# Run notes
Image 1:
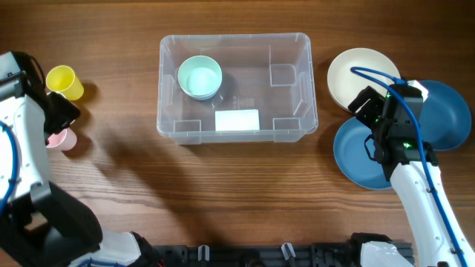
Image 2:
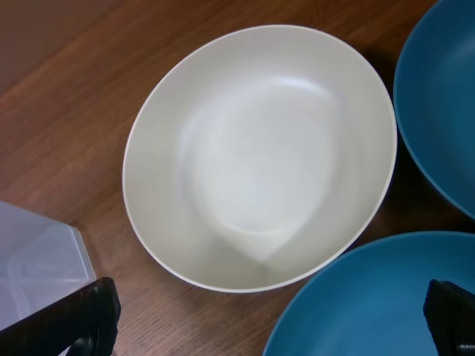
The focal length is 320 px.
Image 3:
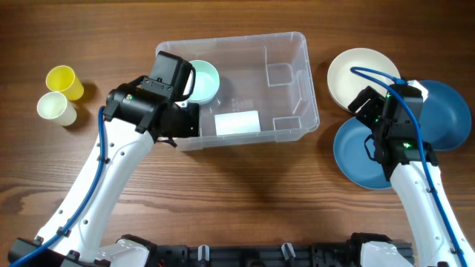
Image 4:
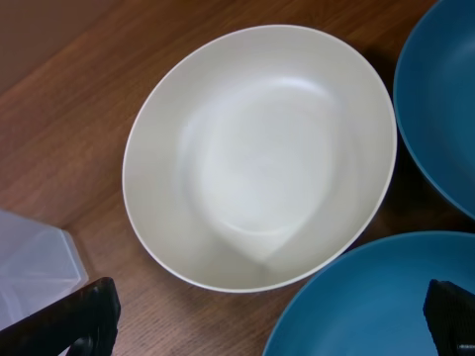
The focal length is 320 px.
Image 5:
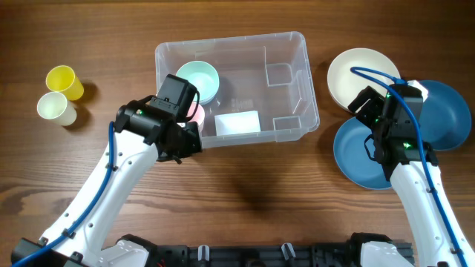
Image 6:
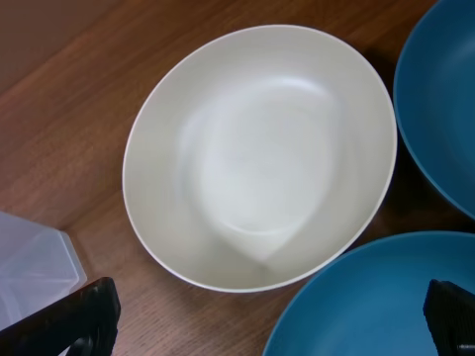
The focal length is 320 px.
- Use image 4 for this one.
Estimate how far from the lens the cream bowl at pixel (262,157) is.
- 0.273m
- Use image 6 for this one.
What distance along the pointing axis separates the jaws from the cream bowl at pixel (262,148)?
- 0.189m
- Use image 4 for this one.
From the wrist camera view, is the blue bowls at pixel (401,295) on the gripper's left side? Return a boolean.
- false
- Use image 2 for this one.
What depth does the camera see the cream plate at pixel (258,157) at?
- 0.274m
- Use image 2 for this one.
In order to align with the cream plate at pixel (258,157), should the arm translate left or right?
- left
